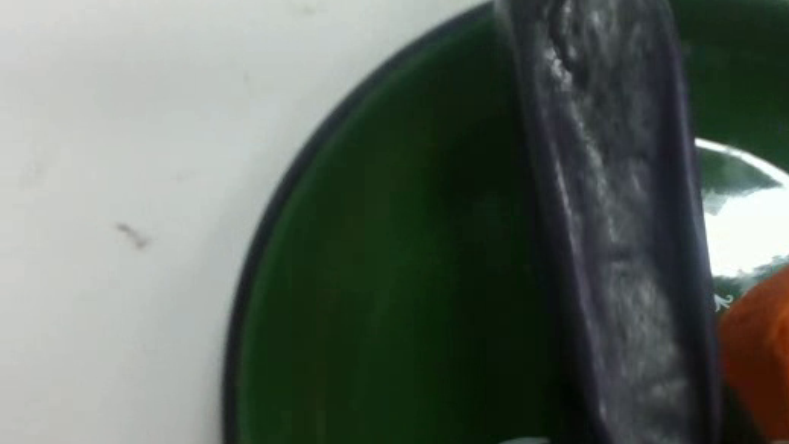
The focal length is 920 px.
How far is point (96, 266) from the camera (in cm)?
26.9
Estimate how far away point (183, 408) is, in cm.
25.8
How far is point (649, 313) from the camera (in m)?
0.160
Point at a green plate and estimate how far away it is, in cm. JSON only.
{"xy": [389, 348], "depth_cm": 25.9}
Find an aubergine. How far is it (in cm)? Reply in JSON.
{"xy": [589, 44], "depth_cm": 16.3}
